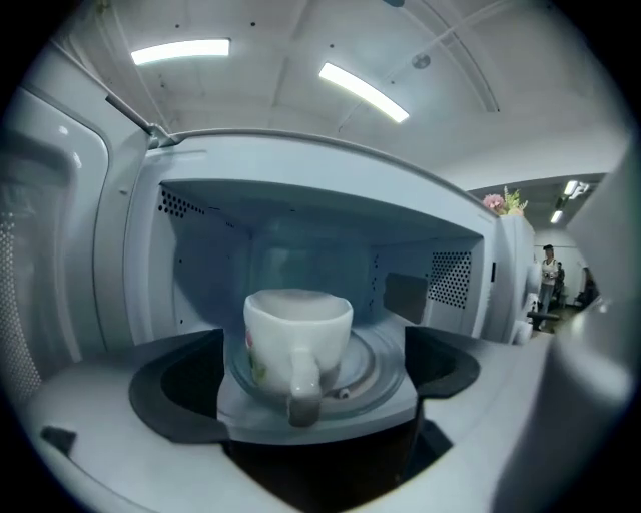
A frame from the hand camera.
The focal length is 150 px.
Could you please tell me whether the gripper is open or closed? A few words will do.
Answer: The gripper is open.
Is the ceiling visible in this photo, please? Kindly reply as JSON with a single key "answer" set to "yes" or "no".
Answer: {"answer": "yes"}
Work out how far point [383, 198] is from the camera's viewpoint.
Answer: ~0.088 meters.
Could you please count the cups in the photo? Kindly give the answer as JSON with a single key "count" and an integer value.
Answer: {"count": 1}
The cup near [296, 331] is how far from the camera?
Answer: ~0.107 meters.
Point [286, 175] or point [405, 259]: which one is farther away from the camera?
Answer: Point [405, 259].
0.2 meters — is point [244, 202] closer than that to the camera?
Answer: Yes.
